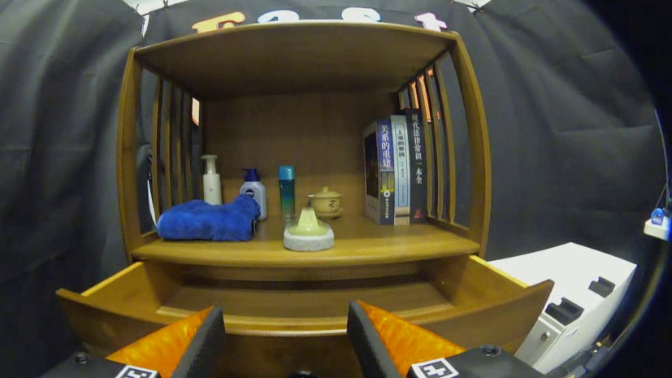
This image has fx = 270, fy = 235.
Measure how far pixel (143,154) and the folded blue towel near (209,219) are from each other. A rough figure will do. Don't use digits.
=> Thirty-seven inches.
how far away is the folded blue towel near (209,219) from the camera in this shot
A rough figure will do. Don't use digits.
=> Fifteen inches.
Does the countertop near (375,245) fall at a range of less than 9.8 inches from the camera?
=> No.
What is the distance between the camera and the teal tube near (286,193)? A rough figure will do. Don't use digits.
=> Twenty-five inches.
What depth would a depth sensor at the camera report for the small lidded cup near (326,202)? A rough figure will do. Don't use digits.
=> Twenty-five inches.
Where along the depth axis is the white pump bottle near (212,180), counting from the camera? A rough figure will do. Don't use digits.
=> Twenty-four inches.
